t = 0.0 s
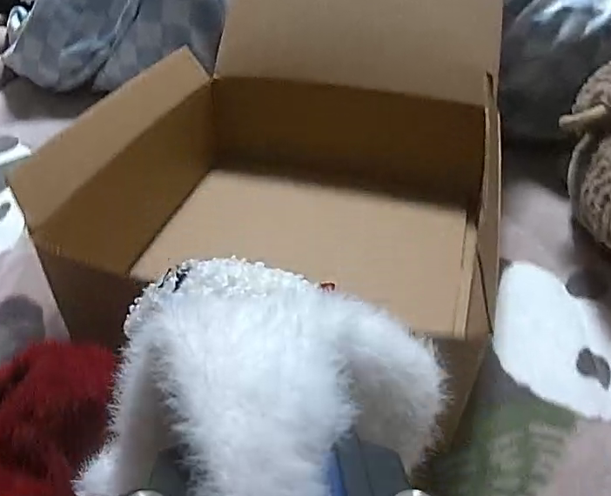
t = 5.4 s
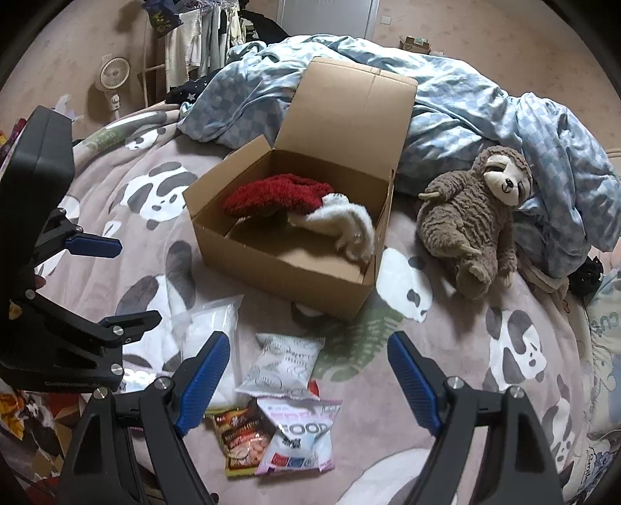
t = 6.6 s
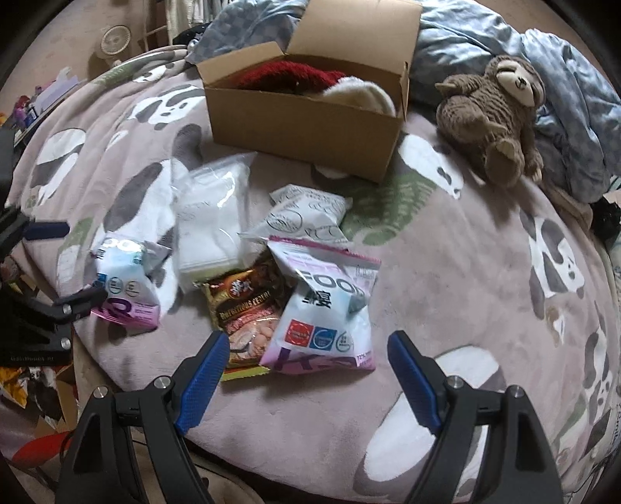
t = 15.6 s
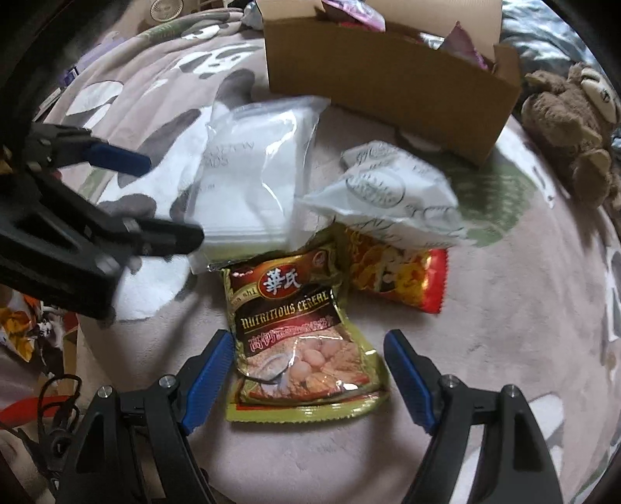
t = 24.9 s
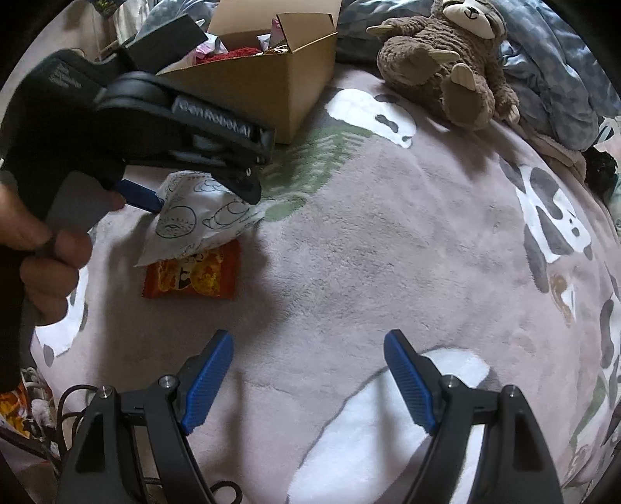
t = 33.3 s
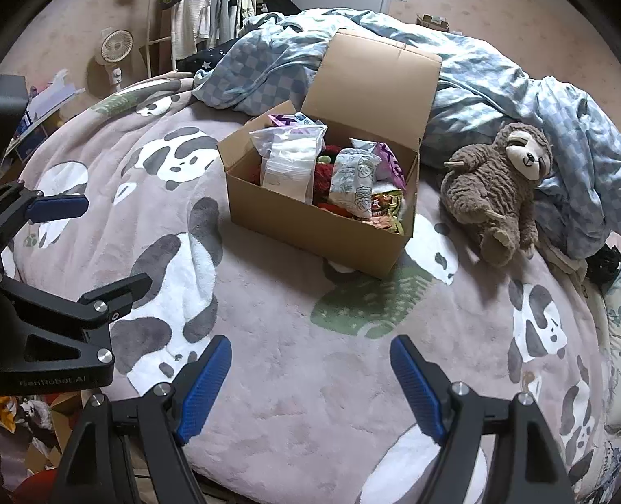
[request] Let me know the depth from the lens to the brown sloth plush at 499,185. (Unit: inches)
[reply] Close to 13.4 inches.
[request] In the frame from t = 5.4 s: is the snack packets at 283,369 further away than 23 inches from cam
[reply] no
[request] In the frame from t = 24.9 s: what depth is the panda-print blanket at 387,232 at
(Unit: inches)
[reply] The camera is 6.5 inches from the panda-print blanket at 387,232.
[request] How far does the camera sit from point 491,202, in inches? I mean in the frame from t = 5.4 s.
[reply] Its depth is about 12.6 inches.
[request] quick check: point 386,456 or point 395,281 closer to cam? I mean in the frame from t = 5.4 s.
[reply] Point 386,456 is closest.
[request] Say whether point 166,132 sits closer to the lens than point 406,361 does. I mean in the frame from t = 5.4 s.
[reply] no
